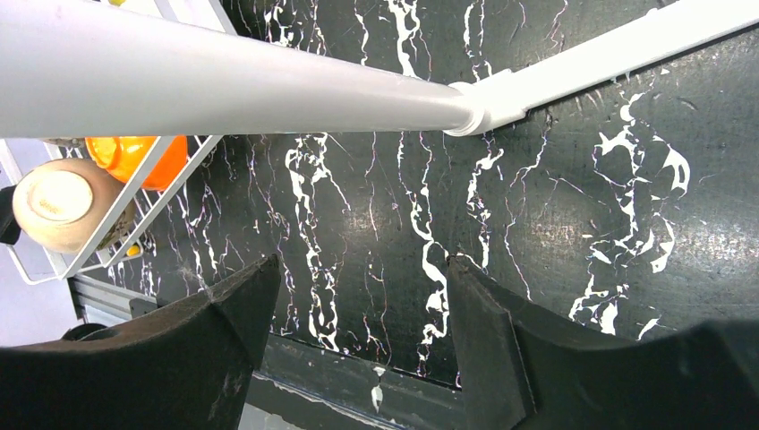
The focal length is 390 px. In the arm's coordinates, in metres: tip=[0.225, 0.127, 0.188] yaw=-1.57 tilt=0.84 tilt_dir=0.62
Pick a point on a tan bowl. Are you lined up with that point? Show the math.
Tan bowl: at (67, 192)
Where the gripper would land, going straight down: (493, 199)
Error right in the picture ≈ -0.432 m
Error up in the picture ≈ -0.012 m
Picture right, in the arm's axes = (cos(yaw), sin(yaw)) = (cos(-1.57), sin(-1.57)) = (0.001, -1.000)
Picture up, in the arm's axes = (-sin(yaw), cos(yaw)) = (1.000, 0.001)
Move = error right × picture right + error up × picture up = -0.432 × (0.001, -1.000) + (-0.012) × (1.000, 0.001) = (-0.012, 0.432) m
Goal = tip + move = (0.225, 0.127) + (-0.012, 0.432) = (0.213, 0.559) m
Length of the move = √((-0.012)² + 0.432²) = 0.432 m
Lined up (within 0.02 m)? 0.432 ≥ 0.02, so no
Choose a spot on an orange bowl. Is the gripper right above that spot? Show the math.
Orange bowl: at (117, 152)
Where the gripper would land, going straight down: (493, 199)
Error right in the picture ≈ -0.346 m
Error up in the picture ≈ 0.032 m
Picture right, in the arm's axes = (cos(yaw), sin(yaw)) = (cos(-1.57), sin(-1.57)) = (0.001, -1.000)
Picture up, in the arm's axes = (-sin(yaw), cos(yaw)) = (1.000, 0.001)
Move = error right × picture right + error up × picture up = -0.346 × (0.001, -1.000) + 0.032 × (1.000, 0.001) = (0.032, 0.346) m
Goal = tip + move = (0.225, 0.127) + (0.032, 0.346) = (0.257, 0.473) m
Length of the move = √(0.032² + 0.346²) = 0.347 m
Lined up (within 0.02 m)? 0.347 ≥ 0.02, so no
